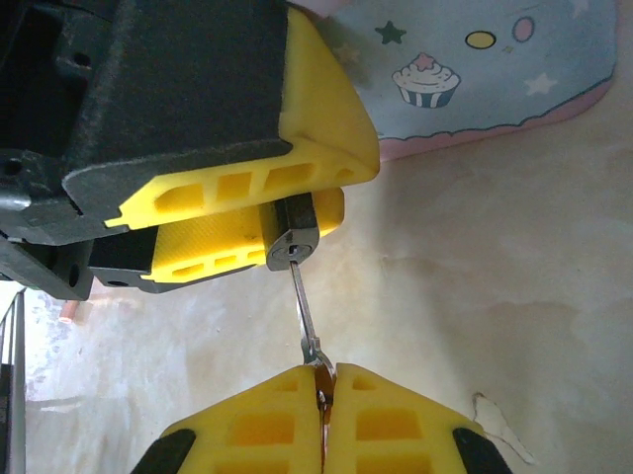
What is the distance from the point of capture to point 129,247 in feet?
0.349

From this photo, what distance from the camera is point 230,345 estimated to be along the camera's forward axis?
0.551 ft

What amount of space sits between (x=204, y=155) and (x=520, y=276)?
79 mm

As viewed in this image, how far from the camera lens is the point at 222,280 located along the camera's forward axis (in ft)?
0.634

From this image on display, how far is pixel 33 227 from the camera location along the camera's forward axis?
0.074 meters

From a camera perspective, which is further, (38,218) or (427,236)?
(427,236)

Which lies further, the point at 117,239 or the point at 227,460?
the point at 117,239

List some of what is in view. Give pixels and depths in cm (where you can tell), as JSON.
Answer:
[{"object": "counter", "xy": [475, 297], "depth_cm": 10.1}, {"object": "key", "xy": [305, 316]}, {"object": "padlock", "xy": [293, 242], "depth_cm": 10.5}, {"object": "lilac tin", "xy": [475, 69], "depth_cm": 9.6}]

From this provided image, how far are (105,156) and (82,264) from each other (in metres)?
0.056

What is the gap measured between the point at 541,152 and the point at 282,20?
7.5 centimetres

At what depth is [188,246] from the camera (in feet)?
0.353

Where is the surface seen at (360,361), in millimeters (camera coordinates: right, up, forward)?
(13, -37, 118)

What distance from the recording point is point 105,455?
0.209 m

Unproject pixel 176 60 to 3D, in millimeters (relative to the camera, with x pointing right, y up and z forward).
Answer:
(-26, 34, 73)

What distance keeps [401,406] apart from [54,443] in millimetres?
297

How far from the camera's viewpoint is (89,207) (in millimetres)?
72

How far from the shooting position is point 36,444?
0.292 m

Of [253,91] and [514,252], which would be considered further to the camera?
[514,252]
